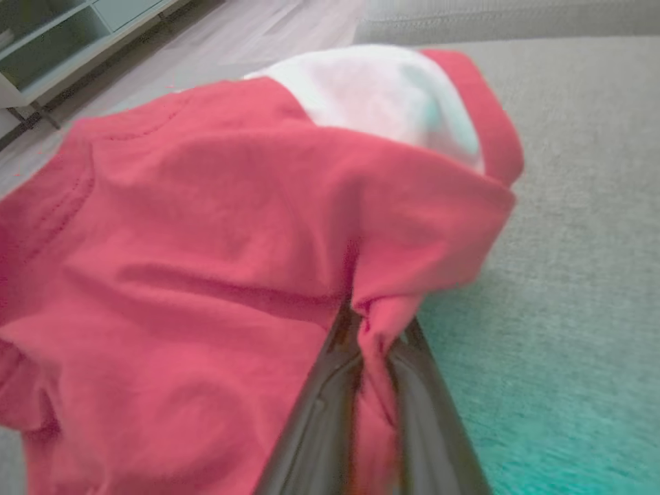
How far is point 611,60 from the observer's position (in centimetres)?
17.4

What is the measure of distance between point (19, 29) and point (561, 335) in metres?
2.331

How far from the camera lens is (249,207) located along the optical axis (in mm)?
90

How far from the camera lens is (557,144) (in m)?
0.141

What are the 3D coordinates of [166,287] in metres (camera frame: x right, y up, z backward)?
(-0.044, -0.011, -0.096)

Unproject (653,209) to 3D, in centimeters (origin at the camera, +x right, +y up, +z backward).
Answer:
(11.3, 1.4, -10.5)

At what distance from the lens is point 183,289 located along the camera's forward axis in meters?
0.095

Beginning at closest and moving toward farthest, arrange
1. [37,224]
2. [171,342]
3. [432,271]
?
[432,271] → [171,342] → [37,224]

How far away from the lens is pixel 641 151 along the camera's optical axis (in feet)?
0.404

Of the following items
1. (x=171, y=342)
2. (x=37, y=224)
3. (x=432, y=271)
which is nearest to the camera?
(x=432, y=271)

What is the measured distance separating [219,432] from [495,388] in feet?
0.247

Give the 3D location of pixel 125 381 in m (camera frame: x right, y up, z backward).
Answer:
(-0.051, -0.034, -0.088)

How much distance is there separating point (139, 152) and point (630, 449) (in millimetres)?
158

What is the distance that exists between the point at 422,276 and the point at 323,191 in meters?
0.029

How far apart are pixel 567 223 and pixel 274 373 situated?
4.39 inches

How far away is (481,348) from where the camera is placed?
0.325 ft

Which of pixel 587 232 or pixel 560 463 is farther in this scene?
pixel 587 232

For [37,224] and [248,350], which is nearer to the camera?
[248,350]

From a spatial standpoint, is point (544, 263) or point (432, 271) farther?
point (544, 263)

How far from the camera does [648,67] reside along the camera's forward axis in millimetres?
161

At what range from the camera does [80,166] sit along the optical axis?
0.121m

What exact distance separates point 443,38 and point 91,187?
0.420 metres

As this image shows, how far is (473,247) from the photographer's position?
0.075 m
